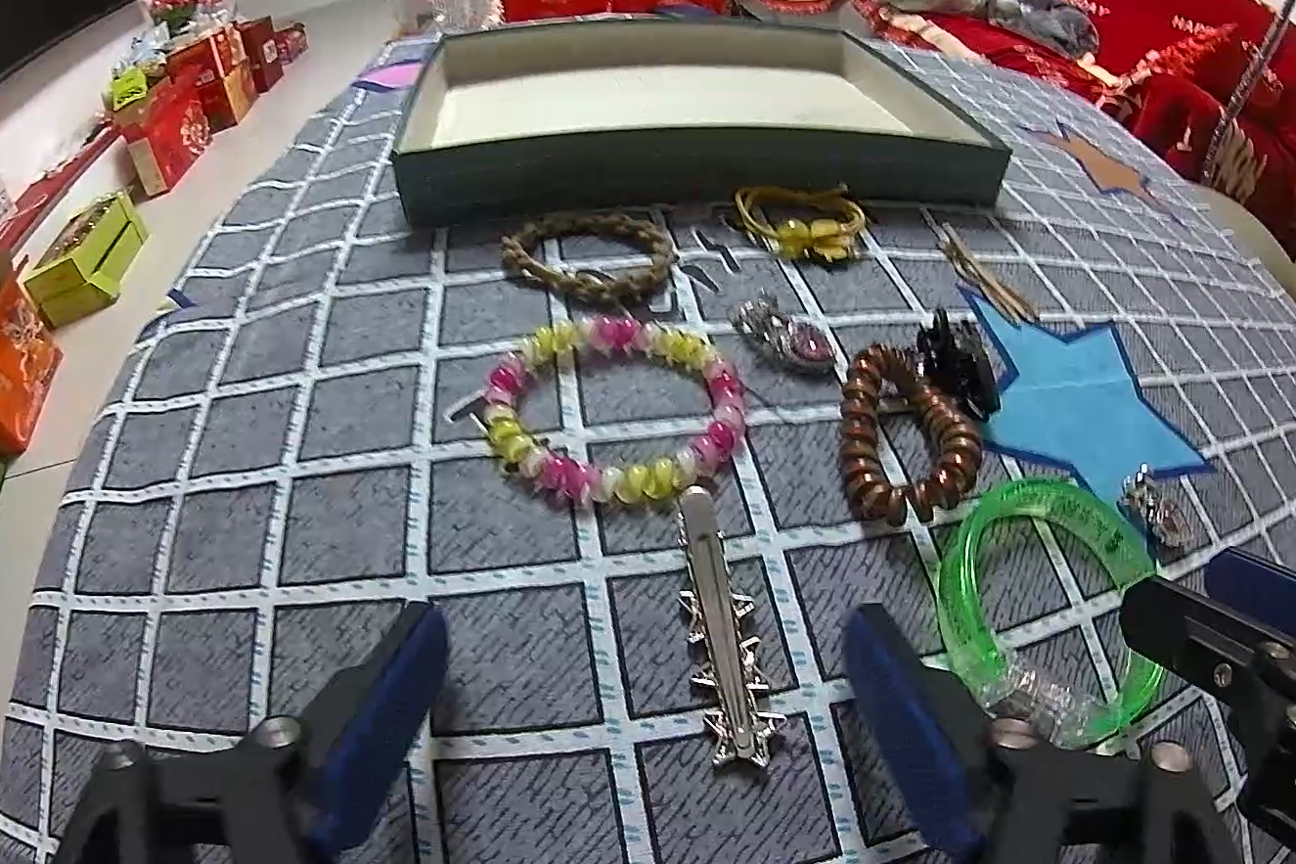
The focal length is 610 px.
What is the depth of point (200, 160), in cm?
158.0
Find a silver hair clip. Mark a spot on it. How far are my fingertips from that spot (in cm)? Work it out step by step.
Where the fingertips would meet: at (643, 606), depth ≈ 13.1 cm
Silver hair clip: at (782, 338), depth ≈ 18.0 cm
Forward = object depth − fingertip depth = 18.0 − 13.1 = 4.9 cm
Right of the fingertips ≈ 4.2 cm
Down from the fingertips ≈ -6.9 cm
Distance = √(forward² + right² + down²) = √(4.9² + 4.2² + (-6.9)²) = 9.4 cm
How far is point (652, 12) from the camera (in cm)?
69.7
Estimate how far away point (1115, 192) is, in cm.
31.5
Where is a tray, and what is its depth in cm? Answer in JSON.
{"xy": [613, 112], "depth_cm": 29.6}
